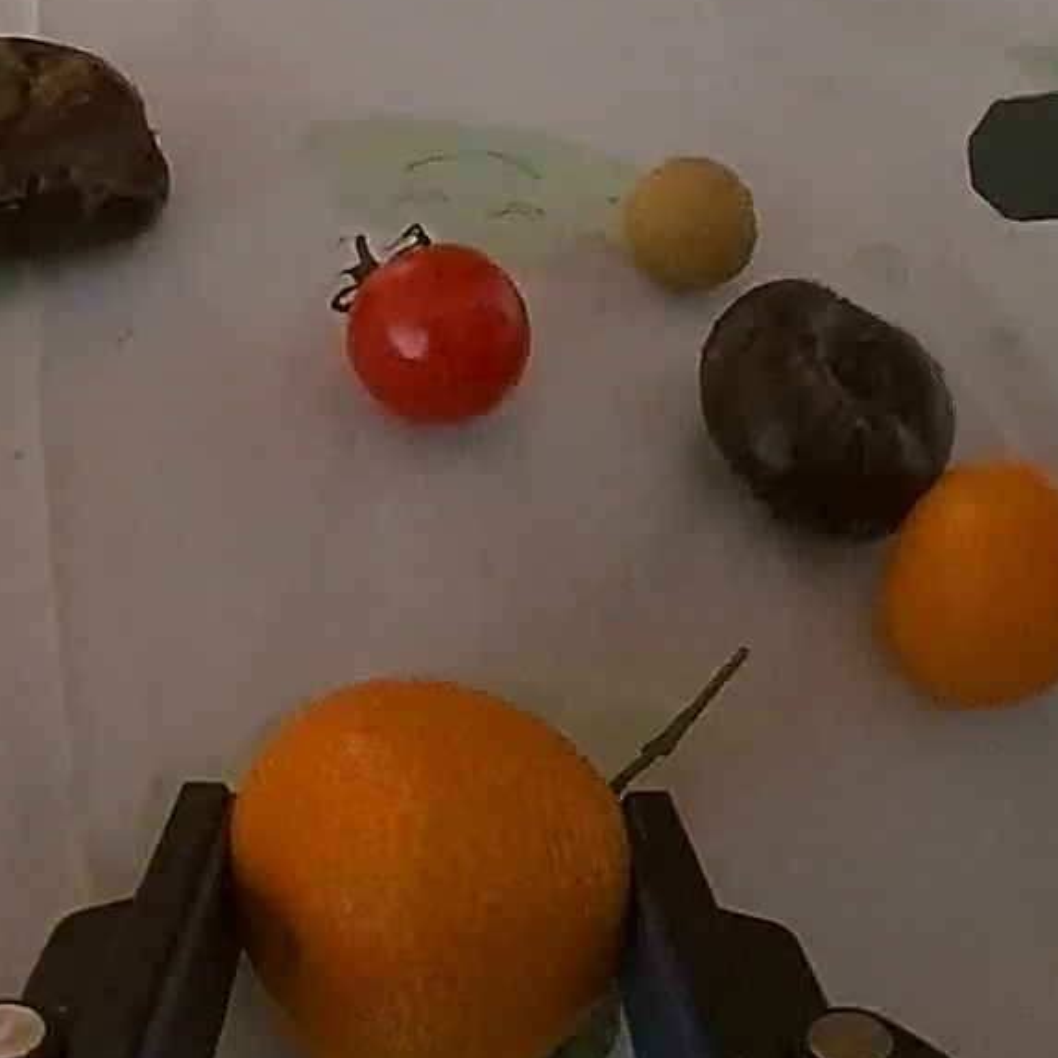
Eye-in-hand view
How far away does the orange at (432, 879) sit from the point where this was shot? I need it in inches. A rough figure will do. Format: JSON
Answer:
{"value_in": 4}
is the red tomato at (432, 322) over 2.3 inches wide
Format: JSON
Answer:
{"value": false}
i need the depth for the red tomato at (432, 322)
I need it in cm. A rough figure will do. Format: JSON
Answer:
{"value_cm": 15}
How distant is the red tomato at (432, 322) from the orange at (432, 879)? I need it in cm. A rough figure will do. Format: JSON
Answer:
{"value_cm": 8}
